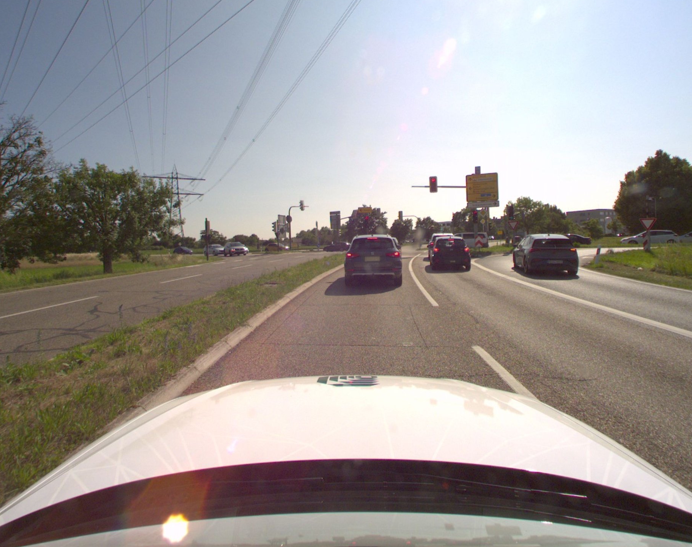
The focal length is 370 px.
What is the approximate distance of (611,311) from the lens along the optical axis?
23.8ft

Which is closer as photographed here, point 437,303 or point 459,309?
point 459,309

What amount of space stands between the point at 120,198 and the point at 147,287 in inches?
336

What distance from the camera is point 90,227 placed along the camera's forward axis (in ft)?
65.0

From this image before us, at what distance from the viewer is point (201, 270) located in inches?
714

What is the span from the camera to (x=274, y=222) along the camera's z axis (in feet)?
132

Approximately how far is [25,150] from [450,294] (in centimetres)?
1516

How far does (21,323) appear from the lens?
22.9ft

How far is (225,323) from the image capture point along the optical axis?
20.1 feet

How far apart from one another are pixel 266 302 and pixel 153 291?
509 cm

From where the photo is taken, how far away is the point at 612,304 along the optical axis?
7967 millimetres

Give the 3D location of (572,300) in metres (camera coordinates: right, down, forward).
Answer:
(5.14, 0.58, 8.53)

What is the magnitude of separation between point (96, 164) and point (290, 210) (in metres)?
26.2

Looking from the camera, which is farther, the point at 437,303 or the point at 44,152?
the point at 44,152

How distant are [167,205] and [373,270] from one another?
15.4 meters

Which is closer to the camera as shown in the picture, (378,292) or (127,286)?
(378,292)

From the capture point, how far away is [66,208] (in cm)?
1997

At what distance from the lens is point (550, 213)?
75.1 meters

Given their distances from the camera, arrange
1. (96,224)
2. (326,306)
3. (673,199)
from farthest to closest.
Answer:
(673,199) > (96,224) > (326,306)

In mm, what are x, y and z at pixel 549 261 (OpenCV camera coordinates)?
(7430, -478, 13535)

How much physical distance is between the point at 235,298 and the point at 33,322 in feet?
12.2

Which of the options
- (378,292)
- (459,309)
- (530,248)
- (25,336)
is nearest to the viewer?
(25,336)

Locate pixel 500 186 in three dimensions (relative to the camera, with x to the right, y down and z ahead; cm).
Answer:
(1250, -699, 2944)
